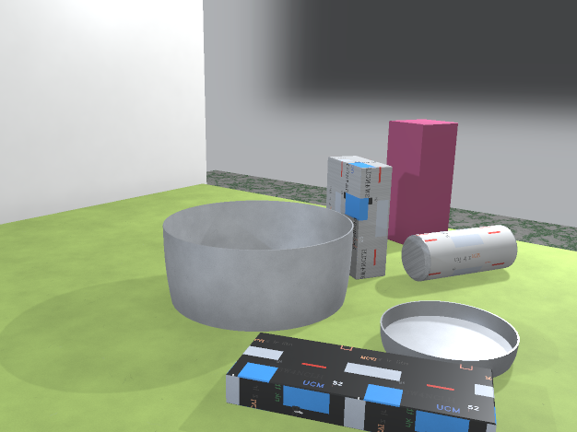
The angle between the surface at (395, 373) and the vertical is 90 degrees.
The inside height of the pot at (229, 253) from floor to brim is 7.7 centimeters.
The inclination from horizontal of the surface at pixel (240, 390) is 90 degrees.
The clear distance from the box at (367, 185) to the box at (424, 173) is 8.9 centimeters.
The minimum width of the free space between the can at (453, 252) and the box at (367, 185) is 2.0 centimeters.
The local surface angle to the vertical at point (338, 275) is 3 degrees.
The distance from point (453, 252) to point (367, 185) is 12.3 centimeters.
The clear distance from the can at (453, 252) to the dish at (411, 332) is 8.2 centimeters.
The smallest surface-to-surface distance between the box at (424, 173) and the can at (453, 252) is 7.3 centimeters.
